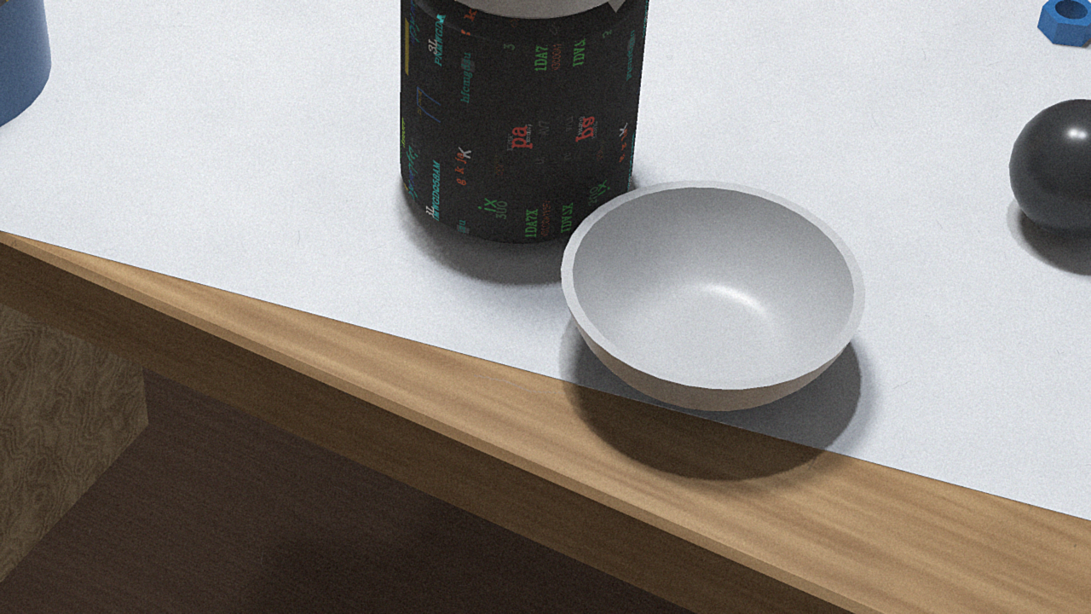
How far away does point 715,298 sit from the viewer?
1.955 ft

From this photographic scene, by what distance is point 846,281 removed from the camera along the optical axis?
0.573 m

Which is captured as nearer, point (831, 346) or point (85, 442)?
point (831, 346)

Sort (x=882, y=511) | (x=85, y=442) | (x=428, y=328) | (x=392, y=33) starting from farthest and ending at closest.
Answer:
1. (x=85, y=442)
2. (x=392, y=33)
3. (x=428, y=328)
4. (x=882, y=511)

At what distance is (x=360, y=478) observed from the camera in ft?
5.448

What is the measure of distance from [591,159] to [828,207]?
8.1 centimetres

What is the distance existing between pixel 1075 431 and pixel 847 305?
0.069m

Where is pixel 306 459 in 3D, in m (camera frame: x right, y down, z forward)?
(-0.184, 0.117, 1.672)

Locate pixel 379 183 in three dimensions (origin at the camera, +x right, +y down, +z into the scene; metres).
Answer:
(-0.048, -0.036, 0.630)

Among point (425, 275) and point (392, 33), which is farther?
point (392, 33)

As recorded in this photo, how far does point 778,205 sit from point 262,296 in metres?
0.143

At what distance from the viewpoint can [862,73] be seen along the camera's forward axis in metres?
0.679

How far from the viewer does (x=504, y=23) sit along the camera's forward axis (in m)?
0.558

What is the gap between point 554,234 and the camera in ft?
1.987

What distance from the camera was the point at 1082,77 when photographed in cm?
68.3

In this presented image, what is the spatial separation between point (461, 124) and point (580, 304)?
0.060 metres

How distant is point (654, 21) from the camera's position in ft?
2.275

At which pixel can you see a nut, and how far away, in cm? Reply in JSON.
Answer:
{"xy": [1066, 21], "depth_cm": 69.0}
